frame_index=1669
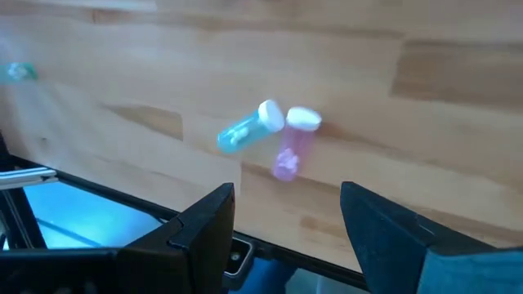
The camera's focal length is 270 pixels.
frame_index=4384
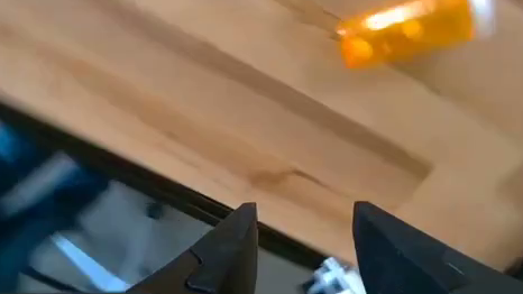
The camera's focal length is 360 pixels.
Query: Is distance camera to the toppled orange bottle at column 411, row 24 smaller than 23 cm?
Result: yes
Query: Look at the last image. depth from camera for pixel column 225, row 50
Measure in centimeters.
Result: 19.9
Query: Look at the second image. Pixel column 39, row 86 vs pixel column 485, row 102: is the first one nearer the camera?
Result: no
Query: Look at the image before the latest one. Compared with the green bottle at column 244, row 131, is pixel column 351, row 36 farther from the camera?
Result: no
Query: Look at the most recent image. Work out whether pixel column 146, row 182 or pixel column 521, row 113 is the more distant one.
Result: pixel column 146, row 182
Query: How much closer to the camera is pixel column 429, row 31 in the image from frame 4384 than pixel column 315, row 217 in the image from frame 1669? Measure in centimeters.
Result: 8.8
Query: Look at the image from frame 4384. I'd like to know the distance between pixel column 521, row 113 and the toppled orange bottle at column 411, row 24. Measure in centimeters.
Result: 8.2
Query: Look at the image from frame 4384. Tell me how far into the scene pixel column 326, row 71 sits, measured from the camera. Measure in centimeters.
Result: 19.6
